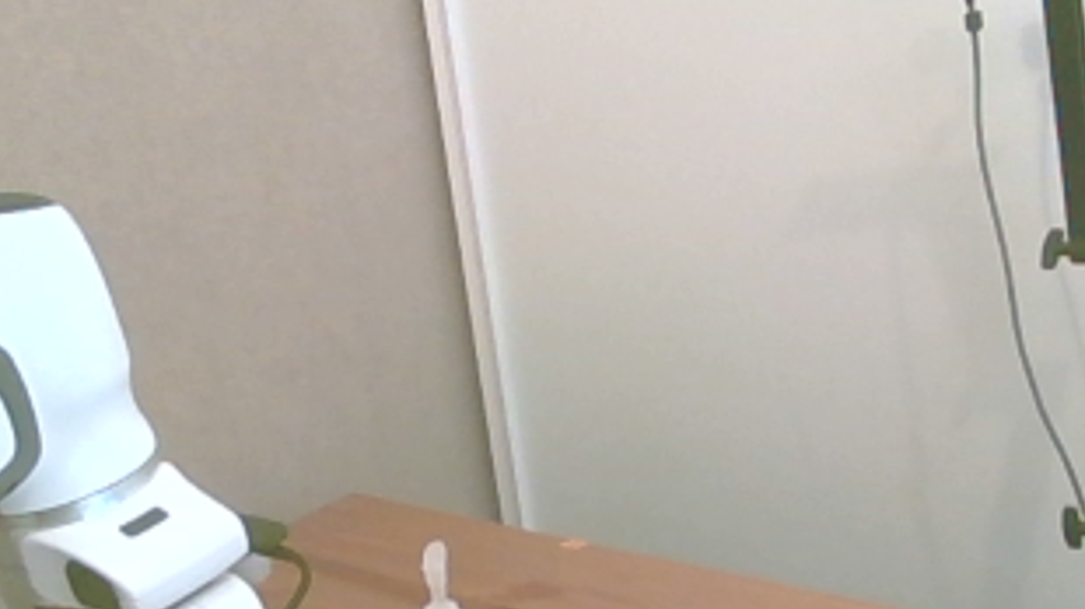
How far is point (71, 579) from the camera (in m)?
0.599
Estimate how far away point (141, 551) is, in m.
0.592
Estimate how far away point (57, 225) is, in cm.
59.2
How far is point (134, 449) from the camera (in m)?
0.621
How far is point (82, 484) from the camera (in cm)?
60.2
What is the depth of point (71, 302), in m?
0.591
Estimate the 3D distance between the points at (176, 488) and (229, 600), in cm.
6.1
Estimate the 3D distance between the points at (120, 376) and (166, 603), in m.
0.103
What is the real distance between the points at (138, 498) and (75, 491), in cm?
2.9
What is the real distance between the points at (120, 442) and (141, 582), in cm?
7.0
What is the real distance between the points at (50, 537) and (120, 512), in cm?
3.0
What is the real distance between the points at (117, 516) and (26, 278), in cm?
11.2
